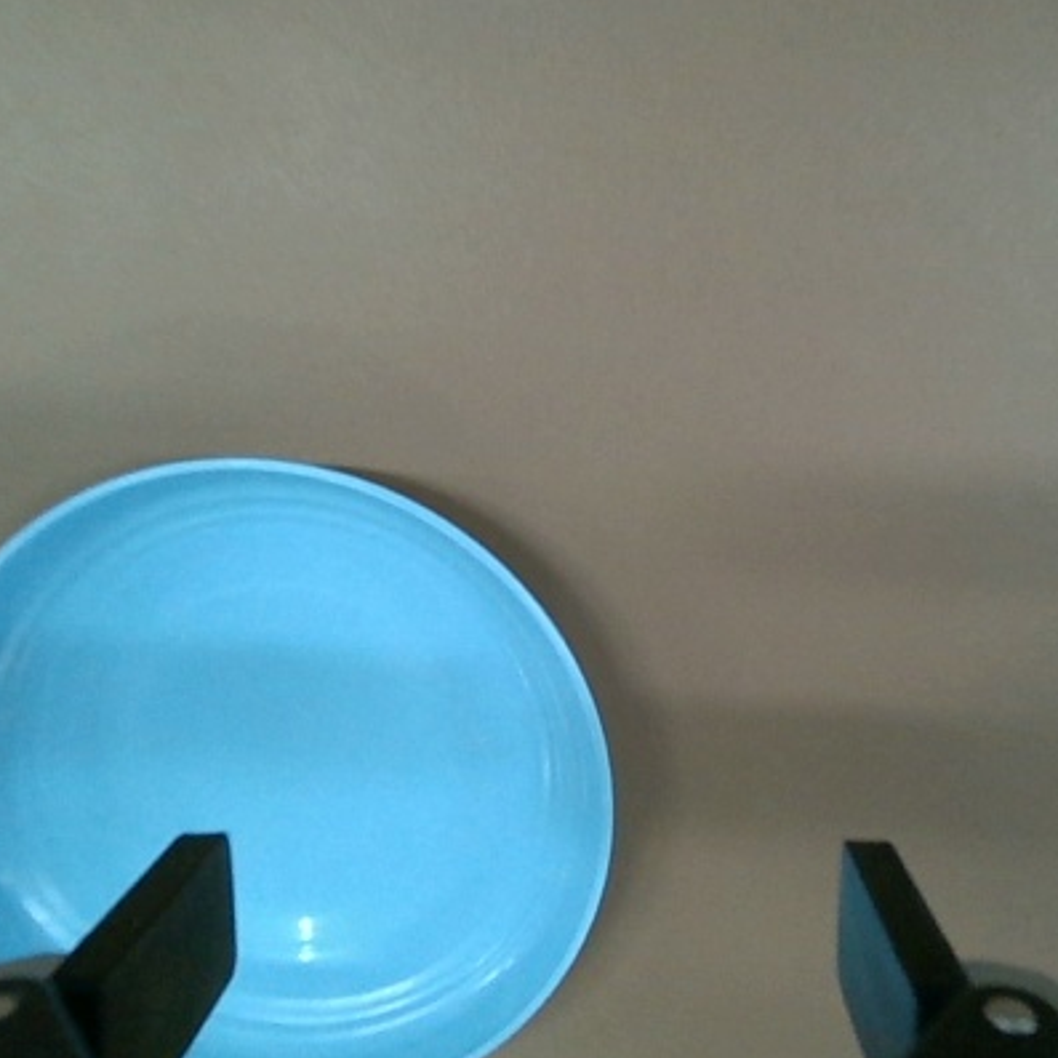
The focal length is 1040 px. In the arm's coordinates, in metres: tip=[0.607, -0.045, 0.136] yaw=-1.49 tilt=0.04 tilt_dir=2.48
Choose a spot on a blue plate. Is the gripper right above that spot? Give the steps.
Blue plate: pixel (262, 651)
Where the gripper would land: (584, 627)
Gap right in the image: about -0.094 m
Gap up in the image: about -0.005 m
Image right, in the arm's axes = (cos(yaw), sin(yaw)) = (cos(-1.49), sin(-1.49)) = (0.081, -0.997)
Image up, in the arm's axes = (-sin(yaw), cos(yaw)) = (0.997, 0.081)
Move = gap right * image right + gap up * image up = -0.094 * (0.081, -0.997) + (-0.005) * (0.997, 0.081) = (-0.013, 0.093) m
Target = tip + move = (0.607, -0.045) + (-0.013, 0.093) = (0.594, 0.048) m
Length of the move = sqrt((-0.013)^2 + 0.093^2) = 0.094 m
Lined up (within 0.02 m)? 0.094 >= 0.02, so no
